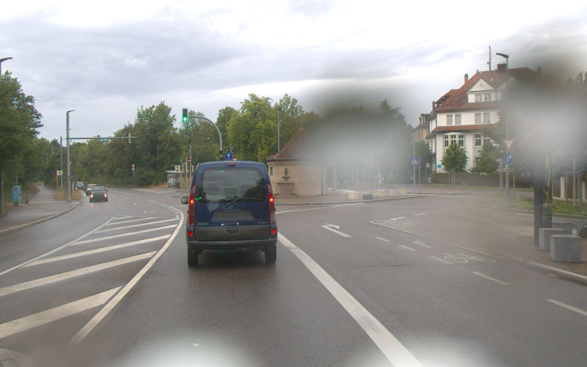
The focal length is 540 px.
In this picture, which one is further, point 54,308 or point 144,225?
point 144,225

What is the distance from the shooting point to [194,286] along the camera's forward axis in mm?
8227

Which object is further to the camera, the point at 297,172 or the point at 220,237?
the point at 297,172

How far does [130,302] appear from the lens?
22.7 ft

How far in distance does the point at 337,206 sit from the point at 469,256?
19404 mm

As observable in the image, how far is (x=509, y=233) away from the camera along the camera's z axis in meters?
16.3

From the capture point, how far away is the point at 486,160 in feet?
253

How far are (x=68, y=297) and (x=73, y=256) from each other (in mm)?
4862

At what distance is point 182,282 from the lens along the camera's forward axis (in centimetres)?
825

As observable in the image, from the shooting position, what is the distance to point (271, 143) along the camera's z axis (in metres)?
71.0

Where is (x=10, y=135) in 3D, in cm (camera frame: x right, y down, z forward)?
(-1446, -236, 2774)

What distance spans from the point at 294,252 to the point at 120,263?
344cm

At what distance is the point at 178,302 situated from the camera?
340 inches

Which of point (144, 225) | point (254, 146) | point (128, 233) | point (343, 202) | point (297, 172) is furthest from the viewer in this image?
point (254, 146)

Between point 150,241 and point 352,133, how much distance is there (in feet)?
180

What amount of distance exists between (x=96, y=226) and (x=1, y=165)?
11.1m

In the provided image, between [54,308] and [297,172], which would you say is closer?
[54,308]

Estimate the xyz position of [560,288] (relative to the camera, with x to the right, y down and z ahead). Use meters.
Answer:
(3.86, 1.45, 7.82)

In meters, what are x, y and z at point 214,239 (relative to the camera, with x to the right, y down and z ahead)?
(-1.29, 0.88, 8.93)

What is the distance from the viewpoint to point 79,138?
5084 cm

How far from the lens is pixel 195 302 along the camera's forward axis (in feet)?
28.7

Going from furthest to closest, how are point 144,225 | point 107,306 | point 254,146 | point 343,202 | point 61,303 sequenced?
point 254,146 → point 343,202 → point 144,225 → point 61,303 → point 107,306

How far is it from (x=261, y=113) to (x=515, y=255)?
6247cm
